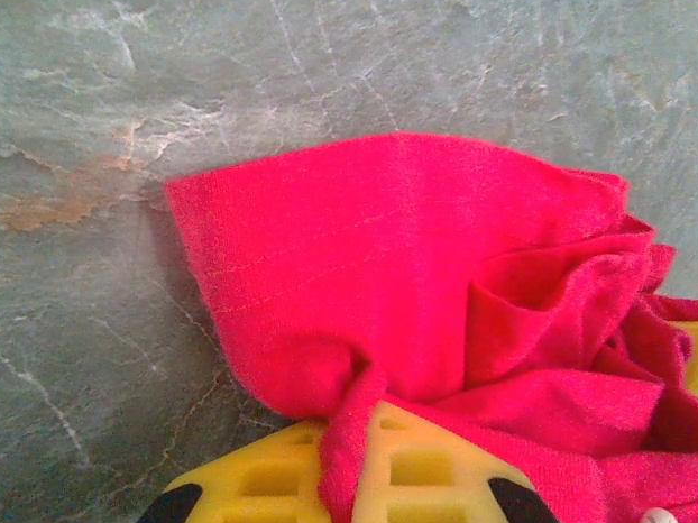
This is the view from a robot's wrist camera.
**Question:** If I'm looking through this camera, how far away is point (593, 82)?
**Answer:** Around 0.165 m.

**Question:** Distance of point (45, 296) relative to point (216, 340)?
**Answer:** Around 0.032 m.

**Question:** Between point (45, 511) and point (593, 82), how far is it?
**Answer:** Around 0.203 m.

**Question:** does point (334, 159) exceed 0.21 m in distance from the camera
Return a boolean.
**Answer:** False

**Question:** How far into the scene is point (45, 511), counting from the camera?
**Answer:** Around 0.076 m.

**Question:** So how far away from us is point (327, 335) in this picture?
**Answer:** Around 0.090 m.

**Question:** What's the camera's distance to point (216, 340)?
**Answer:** Around 0.091 m.

